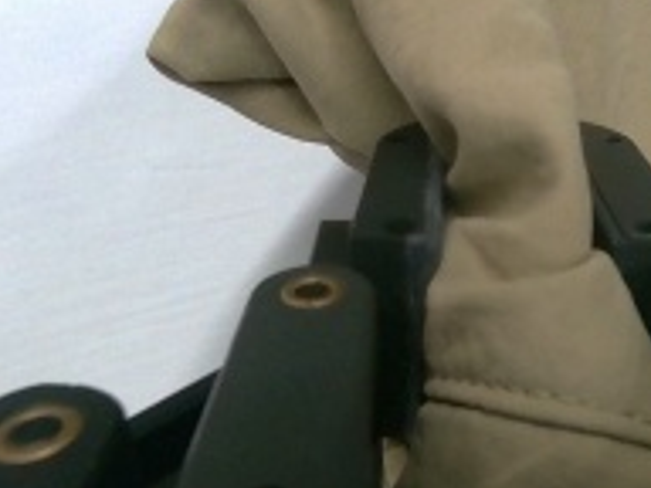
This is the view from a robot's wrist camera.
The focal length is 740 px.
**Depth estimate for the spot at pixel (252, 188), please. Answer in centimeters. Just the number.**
18

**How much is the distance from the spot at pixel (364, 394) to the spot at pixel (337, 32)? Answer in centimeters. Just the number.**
7

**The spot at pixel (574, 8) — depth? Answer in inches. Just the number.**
5

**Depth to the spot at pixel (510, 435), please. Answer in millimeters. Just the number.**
70

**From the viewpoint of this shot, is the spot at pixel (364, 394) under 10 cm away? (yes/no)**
Yes

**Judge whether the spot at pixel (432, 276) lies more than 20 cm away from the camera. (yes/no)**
No

